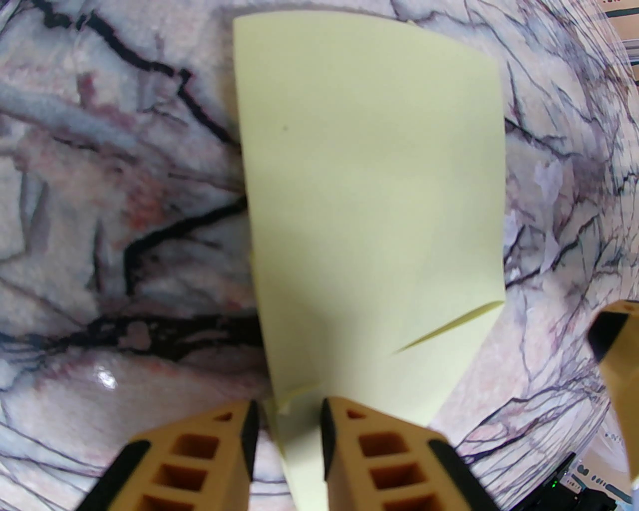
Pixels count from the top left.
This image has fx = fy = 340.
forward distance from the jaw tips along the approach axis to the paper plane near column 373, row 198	2.5 cm
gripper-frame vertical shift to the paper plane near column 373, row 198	Up by 5.3 cm
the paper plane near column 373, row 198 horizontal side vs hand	Right
